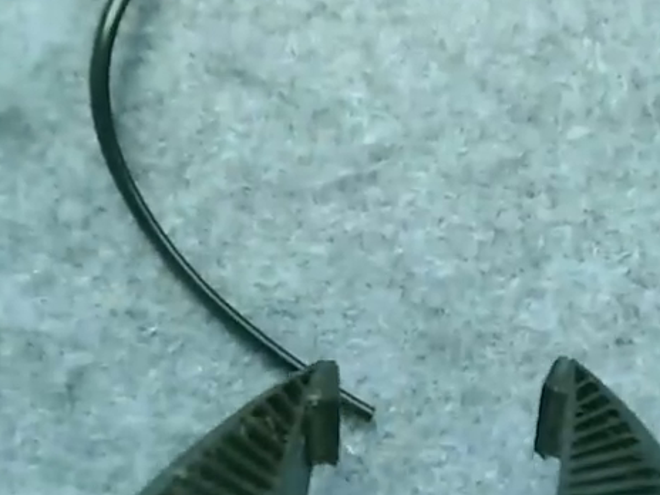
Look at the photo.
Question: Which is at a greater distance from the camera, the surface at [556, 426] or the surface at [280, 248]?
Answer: surface at [280, 248]

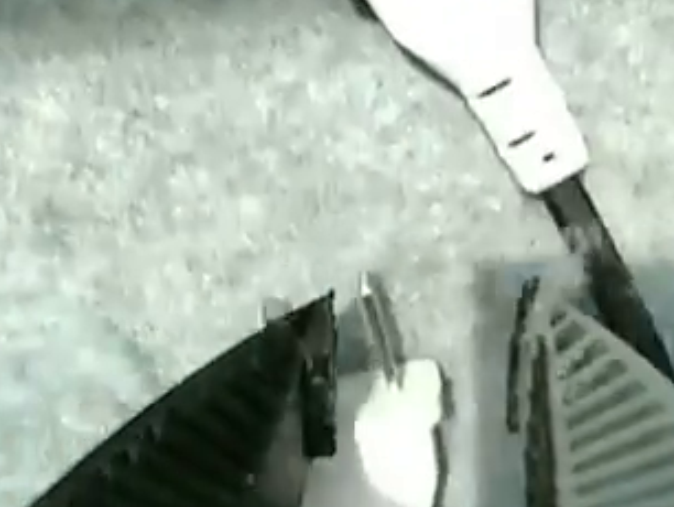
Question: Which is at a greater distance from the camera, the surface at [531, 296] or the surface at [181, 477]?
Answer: surface at [531, 296]

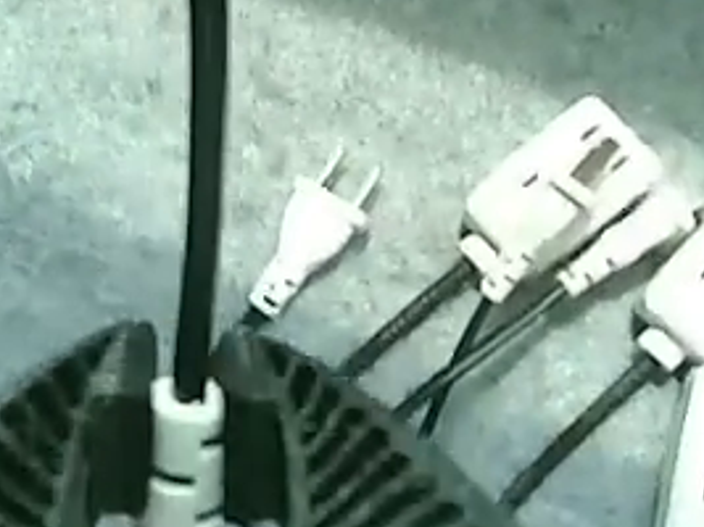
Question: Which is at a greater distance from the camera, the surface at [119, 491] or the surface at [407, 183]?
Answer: surface at [407, 183]

